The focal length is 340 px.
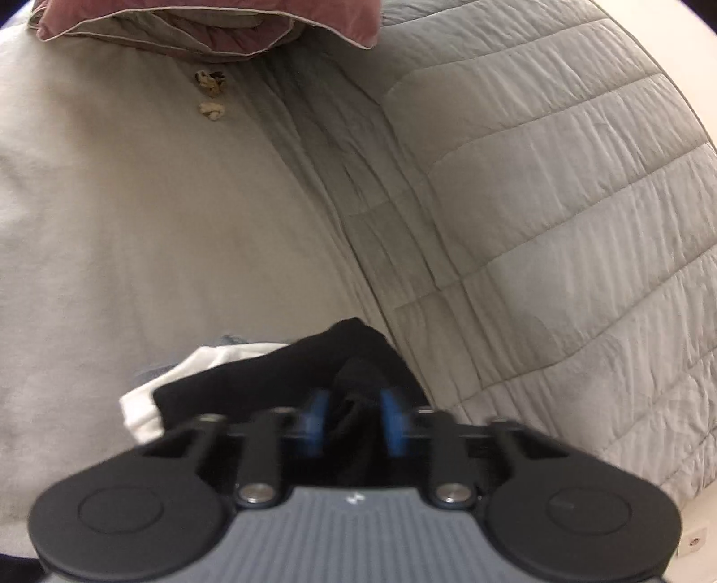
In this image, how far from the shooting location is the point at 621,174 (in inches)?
12.13

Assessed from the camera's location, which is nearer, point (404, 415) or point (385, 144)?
point (404, 415)

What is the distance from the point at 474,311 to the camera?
0.380 metres

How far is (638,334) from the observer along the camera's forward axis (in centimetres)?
30.3

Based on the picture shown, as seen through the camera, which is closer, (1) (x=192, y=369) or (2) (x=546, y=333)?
(1) (x=192, y=369)

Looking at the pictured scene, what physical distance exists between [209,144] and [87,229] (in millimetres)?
202

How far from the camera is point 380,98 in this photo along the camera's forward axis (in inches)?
15.75

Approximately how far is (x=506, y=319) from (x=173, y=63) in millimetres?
586

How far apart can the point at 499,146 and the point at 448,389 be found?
0.304 m

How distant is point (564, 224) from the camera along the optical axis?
32.8cm

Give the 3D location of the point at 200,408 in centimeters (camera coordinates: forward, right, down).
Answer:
(13.3, -6.8, 4.1)

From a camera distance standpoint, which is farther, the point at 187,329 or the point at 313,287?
the point at 313,287

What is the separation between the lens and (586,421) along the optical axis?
1.044 ft

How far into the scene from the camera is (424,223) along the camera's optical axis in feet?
1.315

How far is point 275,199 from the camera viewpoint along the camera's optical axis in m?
0.363

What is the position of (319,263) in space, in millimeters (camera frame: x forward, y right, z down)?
(368, -40, -58)

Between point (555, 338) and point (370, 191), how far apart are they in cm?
29.7
